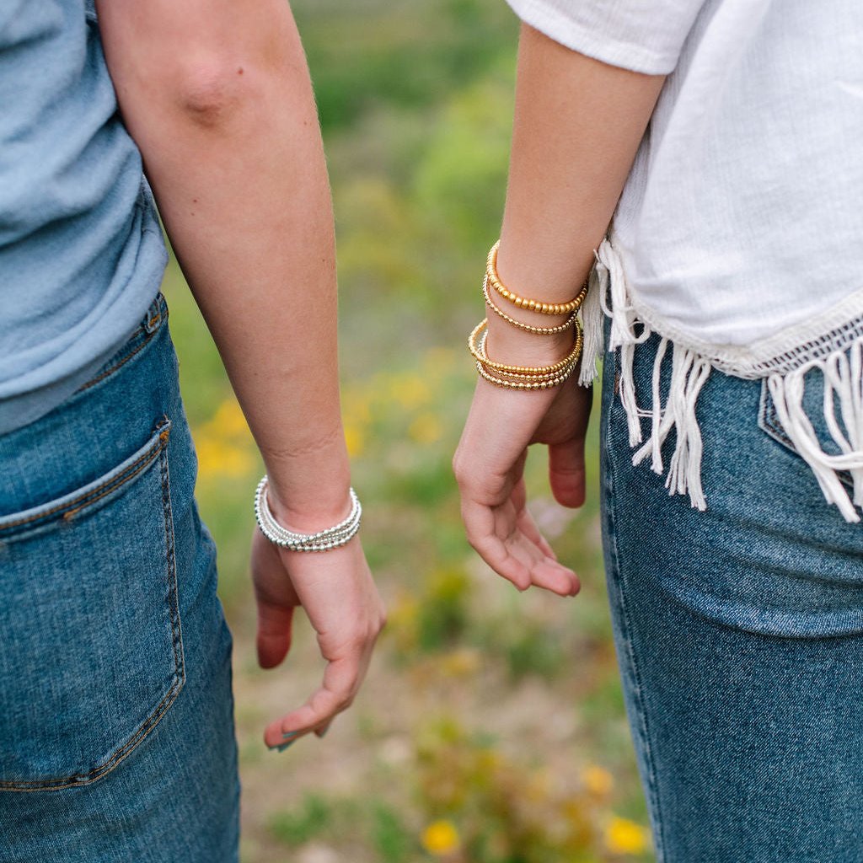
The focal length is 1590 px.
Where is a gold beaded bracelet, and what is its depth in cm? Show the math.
Location: (519, 369)
Opposite edges: (468, 349), (577, 360)
Apparent size = √((577 - 468)² + (360 - 349)²) = 110 px
Actual size ≈ 6.5 cm
Depth = focal length · actual size / apparent size = 1590 · 6.5 / 110 = 94.0 cm
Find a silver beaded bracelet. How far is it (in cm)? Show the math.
Location: (304, 538)
Opposite edges: (254, 517), (356, 533)
Apparent size = √((356 - 254)² + (533 - 517)²) = 103 px
Actual size ≈ 6.1 cm
Depth = focal length · actual size / apparent size = 1590 · 6.1 / 103 = 94.2 cm
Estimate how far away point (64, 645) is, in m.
0.788
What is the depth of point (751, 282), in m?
0.798
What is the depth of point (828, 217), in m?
0.775
